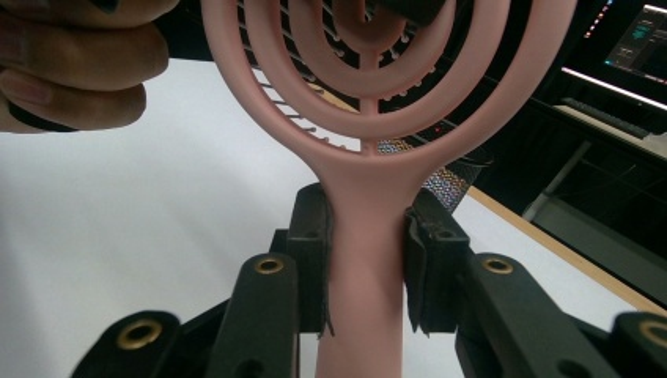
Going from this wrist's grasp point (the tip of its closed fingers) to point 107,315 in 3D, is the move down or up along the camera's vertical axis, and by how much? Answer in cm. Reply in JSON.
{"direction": "down", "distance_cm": 5.1}

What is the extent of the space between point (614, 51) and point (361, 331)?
66.26 inches

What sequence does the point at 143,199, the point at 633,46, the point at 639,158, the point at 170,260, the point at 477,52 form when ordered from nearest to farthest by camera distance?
1. the point at 477,52
2. the point at 170,260
3. the point at 143,199
4. the point at 639,158
5. the point at 633,46

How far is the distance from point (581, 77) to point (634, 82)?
0.166m

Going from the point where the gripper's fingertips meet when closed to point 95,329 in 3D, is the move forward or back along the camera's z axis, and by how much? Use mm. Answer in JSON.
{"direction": "forward", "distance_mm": 42}

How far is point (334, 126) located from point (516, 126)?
69.57 inches

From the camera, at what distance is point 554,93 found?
1.410 metres

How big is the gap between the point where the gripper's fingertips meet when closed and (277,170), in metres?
0.224

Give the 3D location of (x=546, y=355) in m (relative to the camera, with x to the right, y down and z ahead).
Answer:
(0.030, 0.023, 0.048)

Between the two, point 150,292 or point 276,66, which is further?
point 150,292

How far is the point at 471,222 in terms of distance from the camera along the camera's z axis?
0.374 meters

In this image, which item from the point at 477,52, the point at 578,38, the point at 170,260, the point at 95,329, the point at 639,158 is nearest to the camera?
the point at 477,52

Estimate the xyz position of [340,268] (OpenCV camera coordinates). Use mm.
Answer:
(2, 20, 86)

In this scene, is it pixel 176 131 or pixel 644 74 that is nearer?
pixel 176 131

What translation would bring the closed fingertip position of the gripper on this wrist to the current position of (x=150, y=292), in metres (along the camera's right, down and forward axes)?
(-0.104, 0.045, 0.066)

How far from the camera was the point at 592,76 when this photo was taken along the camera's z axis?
1.330 m

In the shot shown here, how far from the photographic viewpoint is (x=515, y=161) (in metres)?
1.601

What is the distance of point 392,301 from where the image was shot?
0.280 ft

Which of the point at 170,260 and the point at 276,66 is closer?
the point at 276,66

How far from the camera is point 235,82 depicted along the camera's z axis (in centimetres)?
8.2

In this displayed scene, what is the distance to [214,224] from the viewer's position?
237mm

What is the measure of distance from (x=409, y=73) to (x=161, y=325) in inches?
2.61

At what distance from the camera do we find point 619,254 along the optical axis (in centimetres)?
140.4

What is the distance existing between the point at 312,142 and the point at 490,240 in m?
0.332

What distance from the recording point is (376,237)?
8.7cm

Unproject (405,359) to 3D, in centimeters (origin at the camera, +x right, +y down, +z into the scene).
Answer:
(4.3, 9.9, 19.8)

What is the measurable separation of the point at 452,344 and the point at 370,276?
0.170 meters
